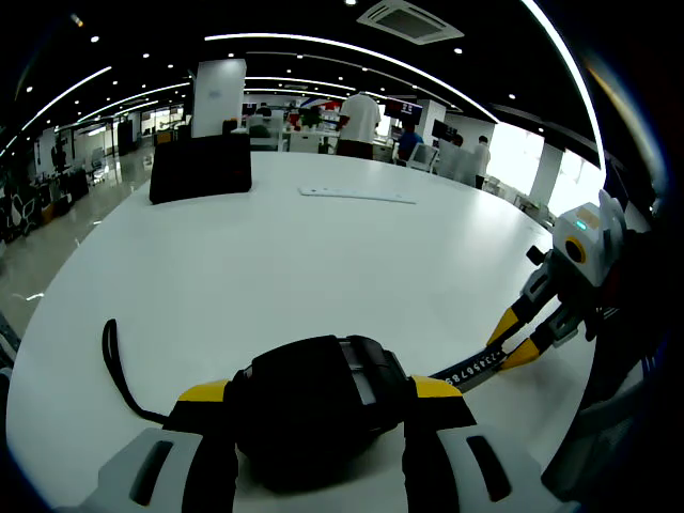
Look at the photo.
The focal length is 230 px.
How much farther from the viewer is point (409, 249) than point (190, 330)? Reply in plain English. Something like 167 millimetres.
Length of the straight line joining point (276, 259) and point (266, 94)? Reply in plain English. Looks like 7316 millimetres.
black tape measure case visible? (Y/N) Y
